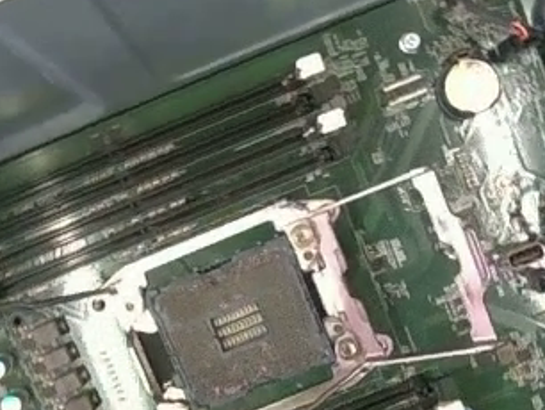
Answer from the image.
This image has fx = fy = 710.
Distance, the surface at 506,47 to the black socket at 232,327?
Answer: The segment joining the surface at 506,47 and the black socket at 232,327 has a length of 149 millimeters.
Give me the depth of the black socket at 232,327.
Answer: The black socket at 232,327 appears at a camera distance of 269 millimeters.
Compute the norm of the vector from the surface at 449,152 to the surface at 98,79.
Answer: The real-world distance between the surface at 449,152 and the surface at 98,79 is approximately 132 millimeters.
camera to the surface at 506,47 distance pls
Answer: Measured from the camera, the surface at 506,47 is 274 millimeters away.
